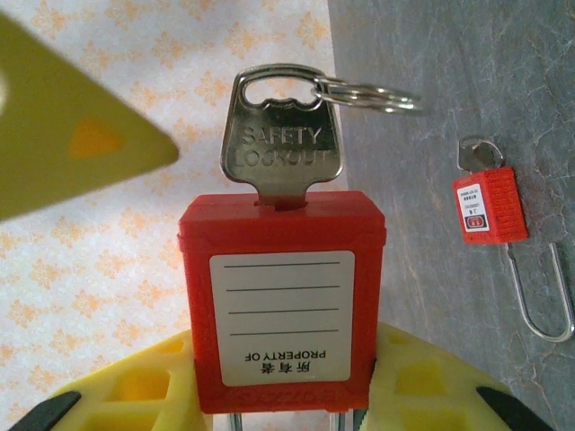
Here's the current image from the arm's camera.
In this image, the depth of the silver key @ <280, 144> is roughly sixty-seven millimetres.
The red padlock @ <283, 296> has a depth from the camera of sixty-seven millimetres.
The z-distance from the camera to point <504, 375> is two hundred fifty-five millimetres.
